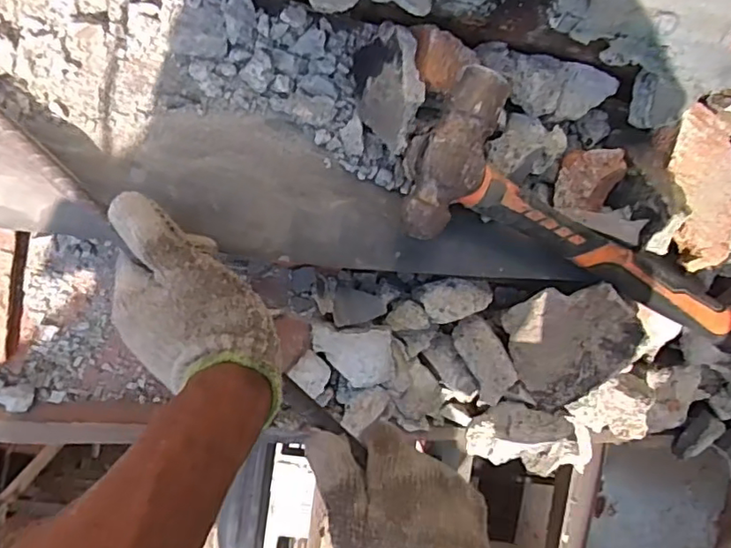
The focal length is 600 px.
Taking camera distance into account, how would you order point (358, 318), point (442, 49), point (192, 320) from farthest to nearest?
1. point (358, 318)
2. point (442, 49)
3. point (192, 320)

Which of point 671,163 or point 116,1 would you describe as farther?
point 671,163

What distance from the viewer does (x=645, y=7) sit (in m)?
0.405

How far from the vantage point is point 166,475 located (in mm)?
268

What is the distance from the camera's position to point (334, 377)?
508mm

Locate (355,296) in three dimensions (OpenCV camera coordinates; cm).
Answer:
(-0.8, 1.8, 48.3)

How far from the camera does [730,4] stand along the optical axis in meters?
0.403

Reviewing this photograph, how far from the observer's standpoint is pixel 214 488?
29.9cm

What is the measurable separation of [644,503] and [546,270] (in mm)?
448

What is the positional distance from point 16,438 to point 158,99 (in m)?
0.253

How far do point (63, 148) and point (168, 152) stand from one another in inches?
2.35

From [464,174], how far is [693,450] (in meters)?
0.541

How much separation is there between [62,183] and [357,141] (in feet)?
0.628

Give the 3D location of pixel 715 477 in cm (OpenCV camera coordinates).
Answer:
(45.9, 26.7, 75.9)

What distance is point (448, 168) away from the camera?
0.394m

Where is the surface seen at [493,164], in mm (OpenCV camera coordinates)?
(98, -84, 452)

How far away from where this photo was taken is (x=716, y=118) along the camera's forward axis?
0.517 metres

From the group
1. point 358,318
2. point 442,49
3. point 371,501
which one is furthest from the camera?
point 358,318

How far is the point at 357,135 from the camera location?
432mm

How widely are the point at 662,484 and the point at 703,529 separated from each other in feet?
0.433

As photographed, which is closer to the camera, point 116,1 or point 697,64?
point 116,1

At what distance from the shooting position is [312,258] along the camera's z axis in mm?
430

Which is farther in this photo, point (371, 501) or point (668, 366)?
point (668, 366)
